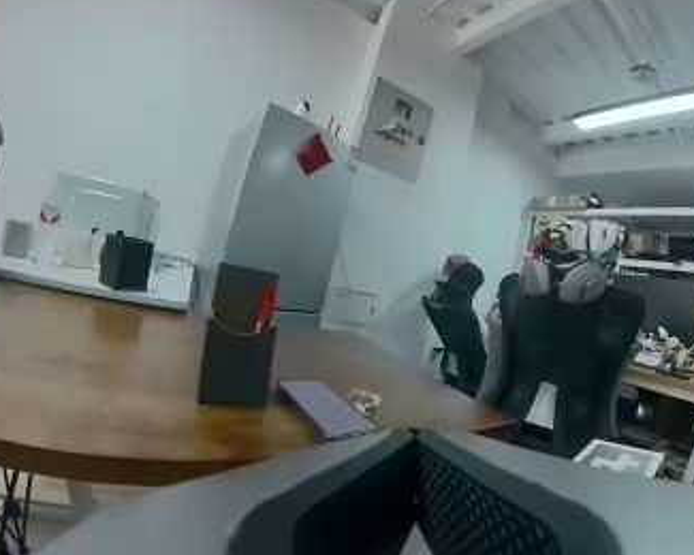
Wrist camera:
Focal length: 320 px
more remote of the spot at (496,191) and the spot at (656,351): spot at (496,191)
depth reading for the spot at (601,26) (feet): 4.7
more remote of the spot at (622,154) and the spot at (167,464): spot at (622,154)
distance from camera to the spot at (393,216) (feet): 6.8
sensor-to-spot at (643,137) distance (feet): 7.4
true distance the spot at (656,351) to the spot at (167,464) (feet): 7.4
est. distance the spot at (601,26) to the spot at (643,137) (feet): 5.1
